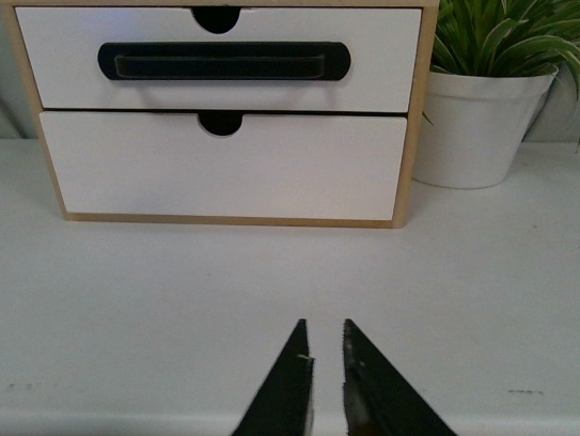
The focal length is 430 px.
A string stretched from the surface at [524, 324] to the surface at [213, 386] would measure 23.0 centimetres.
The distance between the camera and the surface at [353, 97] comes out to 36.2 centimetres.
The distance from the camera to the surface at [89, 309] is 32.3 centimetres.
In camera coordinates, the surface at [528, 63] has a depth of 45.8 centimetres.
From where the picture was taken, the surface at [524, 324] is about 31.4 centimetres away.
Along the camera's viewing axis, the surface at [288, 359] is 8.1 centimetres out.
